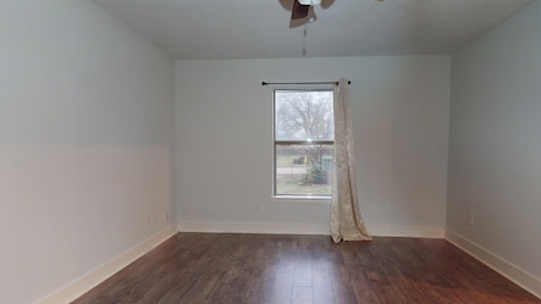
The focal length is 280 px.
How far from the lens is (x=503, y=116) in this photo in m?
2.41

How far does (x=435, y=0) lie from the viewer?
2.15 metres

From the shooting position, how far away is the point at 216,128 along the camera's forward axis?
3.80 metres

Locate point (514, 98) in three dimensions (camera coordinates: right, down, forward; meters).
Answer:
(2.11, -0.46, 2.28)

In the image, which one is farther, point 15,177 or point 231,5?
point 231,5

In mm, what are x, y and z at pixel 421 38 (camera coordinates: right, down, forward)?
(1610, -1192, 2879)

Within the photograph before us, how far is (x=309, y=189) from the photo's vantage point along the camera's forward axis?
374 cm

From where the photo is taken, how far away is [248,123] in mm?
3746

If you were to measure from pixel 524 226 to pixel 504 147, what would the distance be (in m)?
0.70

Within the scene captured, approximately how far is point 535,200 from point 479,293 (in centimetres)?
85

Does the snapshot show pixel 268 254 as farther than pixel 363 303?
Yes

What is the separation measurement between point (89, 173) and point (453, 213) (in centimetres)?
377

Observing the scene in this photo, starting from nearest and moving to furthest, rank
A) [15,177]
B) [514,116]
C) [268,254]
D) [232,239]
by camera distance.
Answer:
1. [15,177]
2. [514,116]
3. [268,254]
4. [232,239]

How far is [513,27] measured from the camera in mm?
2308

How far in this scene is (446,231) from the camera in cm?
334

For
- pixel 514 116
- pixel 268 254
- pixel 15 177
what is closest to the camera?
pixel 15 177

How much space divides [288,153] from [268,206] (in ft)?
2.50

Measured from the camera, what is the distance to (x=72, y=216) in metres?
2.19

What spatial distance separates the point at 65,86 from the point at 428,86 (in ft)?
12.1

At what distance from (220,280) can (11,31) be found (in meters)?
2.19

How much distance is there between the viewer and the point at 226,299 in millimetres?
2087

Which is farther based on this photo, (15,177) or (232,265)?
(232,265)

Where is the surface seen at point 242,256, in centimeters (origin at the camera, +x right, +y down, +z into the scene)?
(-27, 109, 290)
